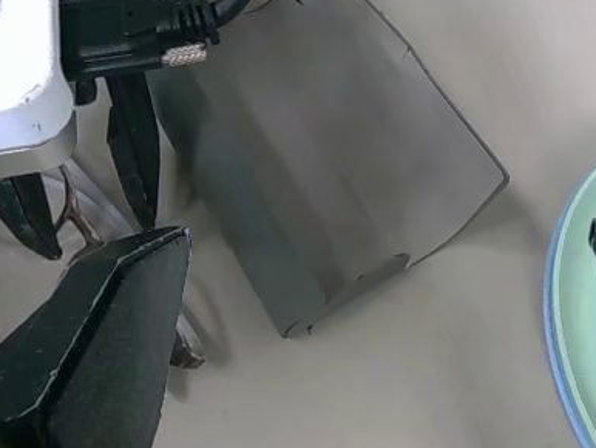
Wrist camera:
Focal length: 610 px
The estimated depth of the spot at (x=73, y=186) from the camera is 0.24 metres.
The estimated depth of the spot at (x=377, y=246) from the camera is 0.24 metres.
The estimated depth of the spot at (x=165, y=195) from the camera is 0.25 metres.
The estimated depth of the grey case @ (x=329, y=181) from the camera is 0.25 metres.
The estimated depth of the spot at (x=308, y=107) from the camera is 0.27 metres.
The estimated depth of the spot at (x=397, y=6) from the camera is 0.29 metres.
